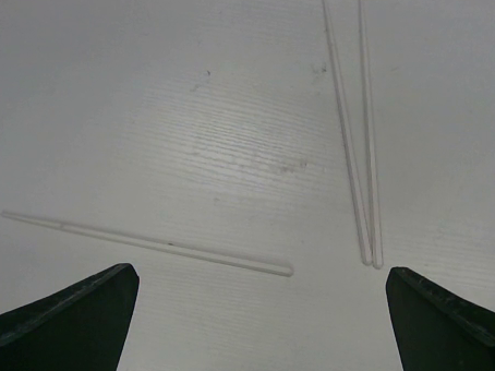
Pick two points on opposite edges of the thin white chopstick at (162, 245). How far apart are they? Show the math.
Physical span ≈ 23.1 cm
Edges: (1, 213), (292, 271)
Apparent span = √((292 - 1)² + (271 - 213)²) = 297 px
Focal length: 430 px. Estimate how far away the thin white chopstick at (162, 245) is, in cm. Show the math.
Depth = focal length × physical span / apparent span = 430 × 23.1 / 297 = 33.4 cm
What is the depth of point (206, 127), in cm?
34.2
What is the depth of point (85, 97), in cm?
33.9
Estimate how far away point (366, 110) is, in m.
0.35
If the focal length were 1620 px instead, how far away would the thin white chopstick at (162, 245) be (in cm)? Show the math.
Depth = focal length × physical span / apparent span = 1620 × 23.1 / 297 = 126.0 cm
